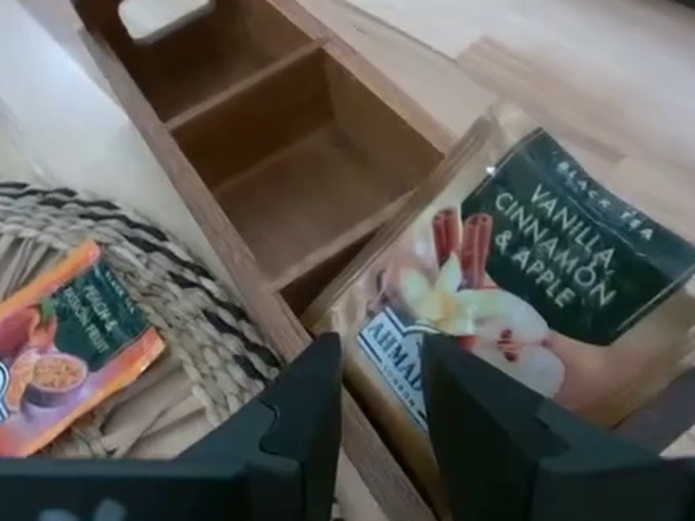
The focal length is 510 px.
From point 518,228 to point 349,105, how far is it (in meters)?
0.101

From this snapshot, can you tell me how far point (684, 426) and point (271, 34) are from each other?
19.7cm

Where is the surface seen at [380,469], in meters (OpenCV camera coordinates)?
(0.007, 0.045, 0.111)

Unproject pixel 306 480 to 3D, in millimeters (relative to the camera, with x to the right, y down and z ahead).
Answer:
(-5, 25, 59)

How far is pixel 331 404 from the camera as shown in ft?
0.260

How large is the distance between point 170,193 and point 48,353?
0.268ft

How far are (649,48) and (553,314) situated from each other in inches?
7.65

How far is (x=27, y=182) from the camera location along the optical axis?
23.3 cm

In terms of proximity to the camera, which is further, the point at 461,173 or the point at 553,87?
the point at 553,87

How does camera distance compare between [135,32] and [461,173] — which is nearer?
[461,173]

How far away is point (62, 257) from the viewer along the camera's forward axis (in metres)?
0.203

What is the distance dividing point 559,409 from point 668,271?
44 mm

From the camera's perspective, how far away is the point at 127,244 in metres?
0.204

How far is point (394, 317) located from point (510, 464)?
0.062 metres

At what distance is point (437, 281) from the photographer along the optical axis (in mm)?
120

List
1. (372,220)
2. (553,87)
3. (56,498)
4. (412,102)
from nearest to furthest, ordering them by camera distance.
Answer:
1. (56,498)
2. (372,220)
3. (412,102)
4. (553,87)

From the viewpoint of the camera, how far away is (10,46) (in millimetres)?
299

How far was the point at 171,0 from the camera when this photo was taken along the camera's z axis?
11.97 inches

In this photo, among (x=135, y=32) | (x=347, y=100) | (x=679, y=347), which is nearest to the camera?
(x=679, y=347)

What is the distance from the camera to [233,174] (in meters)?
0.206

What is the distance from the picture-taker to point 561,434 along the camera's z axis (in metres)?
0.064

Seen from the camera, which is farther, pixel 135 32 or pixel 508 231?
pixel 135 32

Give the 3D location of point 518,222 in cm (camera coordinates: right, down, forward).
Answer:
(3.7, -0.8, 11.1)
